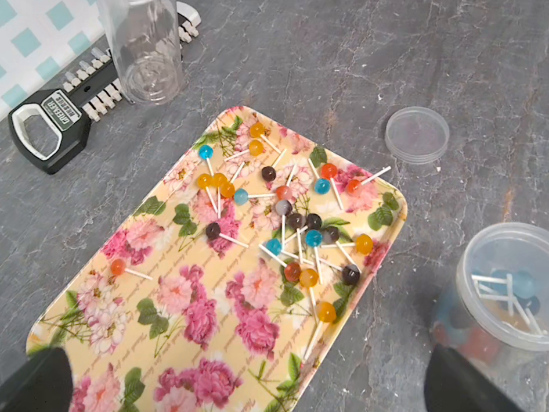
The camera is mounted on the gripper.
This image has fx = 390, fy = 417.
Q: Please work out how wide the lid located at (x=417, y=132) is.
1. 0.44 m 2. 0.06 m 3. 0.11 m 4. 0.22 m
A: 2. 0.06 m
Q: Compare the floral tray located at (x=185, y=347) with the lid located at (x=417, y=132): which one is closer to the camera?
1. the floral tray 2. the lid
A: 1. the floral tray
